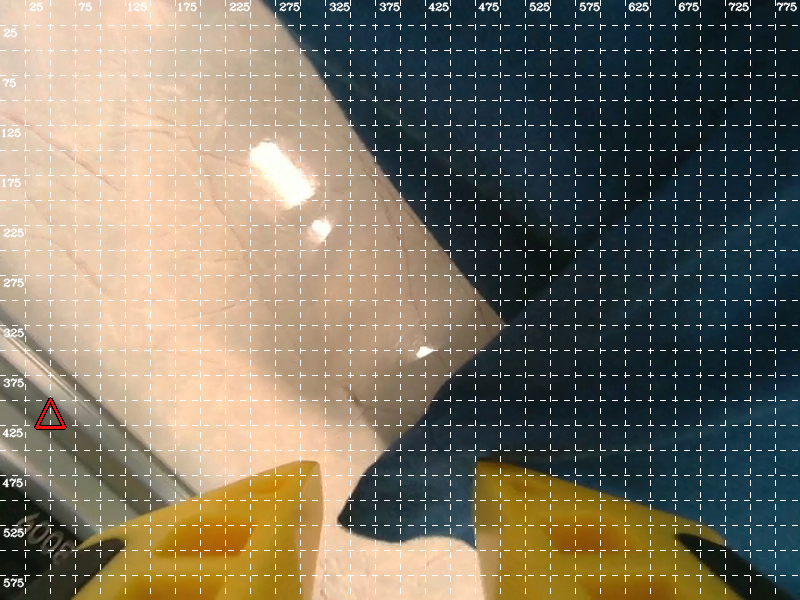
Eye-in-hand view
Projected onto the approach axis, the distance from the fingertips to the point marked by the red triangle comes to 0.028 meters.
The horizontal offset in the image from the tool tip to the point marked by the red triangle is 0.085 meters to the left.
